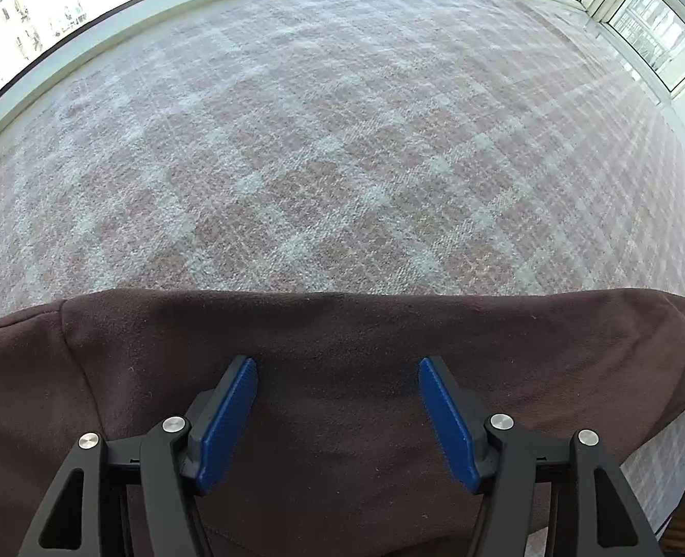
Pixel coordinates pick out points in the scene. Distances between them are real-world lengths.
* **straight-line distance point 433,49 to point 541,400:** 279 mm.
* **point 598,297 depth from viewpoint:** 162 mm.
* **depth to point 462,329:** 144 mm.
* **point 433,49 or point 200,279 farther away:** Point 433,49.
* **camera range to point 274,151:** 162 mm.
